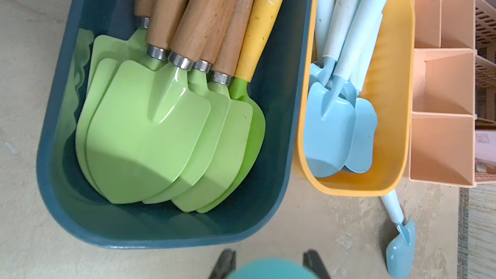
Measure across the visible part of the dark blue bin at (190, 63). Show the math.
Physical span ≈ 16.3 cm
Opposite edges: (61, 45), (301, 80)
Span in the image = √((301 - 61)² + (80 - 45)²) = 243 px
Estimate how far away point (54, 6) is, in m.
0.20
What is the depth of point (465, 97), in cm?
37.0
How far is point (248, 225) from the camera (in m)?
0.21
